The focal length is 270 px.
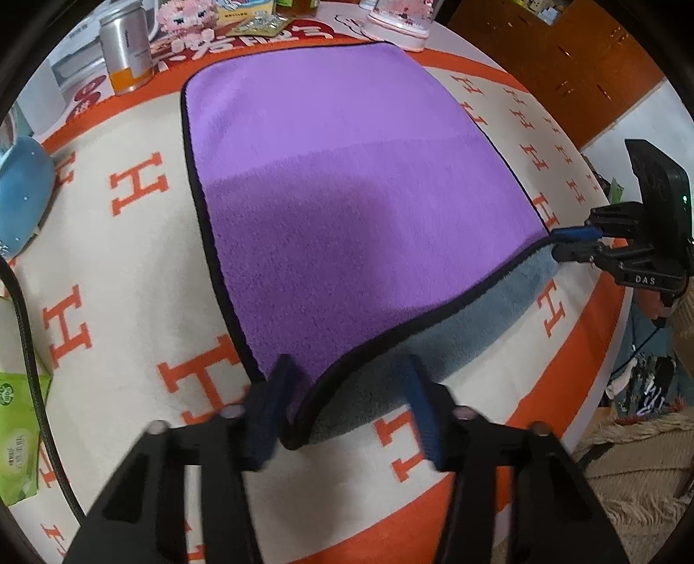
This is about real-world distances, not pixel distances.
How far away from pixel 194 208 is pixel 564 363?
0.33 m

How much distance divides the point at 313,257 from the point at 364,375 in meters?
0.07

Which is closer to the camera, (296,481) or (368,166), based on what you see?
(296,481)

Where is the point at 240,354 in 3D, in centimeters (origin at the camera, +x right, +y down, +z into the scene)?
(-5.3, 3.0, 12.6)

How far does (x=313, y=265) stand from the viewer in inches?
5.67

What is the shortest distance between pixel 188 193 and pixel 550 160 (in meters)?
0.47

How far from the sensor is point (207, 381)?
0.390 feet

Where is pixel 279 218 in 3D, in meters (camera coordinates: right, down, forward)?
(-0.038, -0.043, 0.146)

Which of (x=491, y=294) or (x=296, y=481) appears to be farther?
(x=491, y=294)

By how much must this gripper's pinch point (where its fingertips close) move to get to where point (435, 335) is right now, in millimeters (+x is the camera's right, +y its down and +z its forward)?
(49, -13, 7)

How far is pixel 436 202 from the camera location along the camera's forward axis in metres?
0.18

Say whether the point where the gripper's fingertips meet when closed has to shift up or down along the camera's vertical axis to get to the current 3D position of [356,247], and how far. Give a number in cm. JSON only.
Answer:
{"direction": "up", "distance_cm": 6.2}

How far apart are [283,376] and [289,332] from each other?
3.1cm

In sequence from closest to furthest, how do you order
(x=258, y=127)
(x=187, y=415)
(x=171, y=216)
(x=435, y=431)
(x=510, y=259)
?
(x=435, y=431), (x=187, y=415), (x=171, y=216), (x=258, y=127), (x=510, y=259)

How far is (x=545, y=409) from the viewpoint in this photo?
165mm

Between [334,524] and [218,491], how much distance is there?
0.11m

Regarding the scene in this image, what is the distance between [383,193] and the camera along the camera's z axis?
16.9cm

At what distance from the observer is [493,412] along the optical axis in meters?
0.15

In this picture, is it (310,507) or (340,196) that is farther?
(340,196)

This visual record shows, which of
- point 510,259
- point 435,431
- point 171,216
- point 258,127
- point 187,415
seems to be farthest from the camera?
point 510,259

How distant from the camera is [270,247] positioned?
0.14 meters

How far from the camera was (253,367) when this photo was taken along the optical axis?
125 millimetres

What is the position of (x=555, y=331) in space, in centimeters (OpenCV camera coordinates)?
(19.4, 3.5, 18.9)

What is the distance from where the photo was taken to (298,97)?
6.97 inches

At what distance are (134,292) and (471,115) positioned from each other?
1.229 feet

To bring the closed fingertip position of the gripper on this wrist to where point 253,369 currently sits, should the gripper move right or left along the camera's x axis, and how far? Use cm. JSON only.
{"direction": "left", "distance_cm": 4.6}

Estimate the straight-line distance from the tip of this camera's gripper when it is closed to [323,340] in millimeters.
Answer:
16
